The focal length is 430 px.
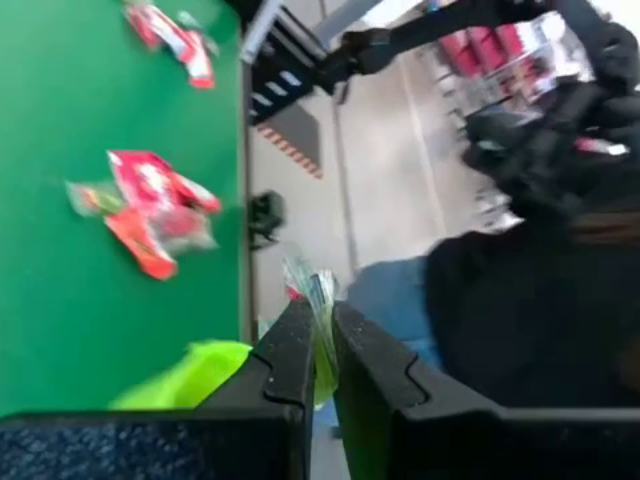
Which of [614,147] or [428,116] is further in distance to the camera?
[428,116]

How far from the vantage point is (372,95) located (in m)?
3.886

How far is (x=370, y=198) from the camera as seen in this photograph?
10.147 feet

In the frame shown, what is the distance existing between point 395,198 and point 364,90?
102.6 cm

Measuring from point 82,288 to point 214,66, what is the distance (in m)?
0.415

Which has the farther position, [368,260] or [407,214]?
[407,214]

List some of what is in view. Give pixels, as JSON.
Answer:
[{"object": "clear candy", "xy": [310, 288]}]

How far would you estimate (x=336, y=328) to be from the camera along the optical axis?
90mm

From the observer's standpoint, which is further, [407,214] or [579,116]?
[407,214]

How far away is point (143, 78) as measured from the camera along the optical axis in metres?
0.511

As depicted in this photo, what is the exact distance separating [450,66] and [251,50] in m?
5.088

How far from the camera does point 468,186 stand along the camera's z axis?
5540mm

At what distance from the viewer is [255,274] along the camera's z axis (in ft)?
1.846

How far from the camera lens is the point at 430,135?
487.7 centimetres

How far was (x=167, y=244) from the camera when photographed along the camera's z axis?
444 millimetres

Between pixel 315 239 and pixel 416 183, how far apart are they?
1984mm

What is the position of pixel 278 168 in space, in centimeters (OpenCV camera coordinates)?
(-22.5, -37.4, 226.2)

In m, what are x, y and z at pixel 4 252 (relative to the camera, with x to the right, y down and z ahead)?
(-0.252, 0.010, 0.322)
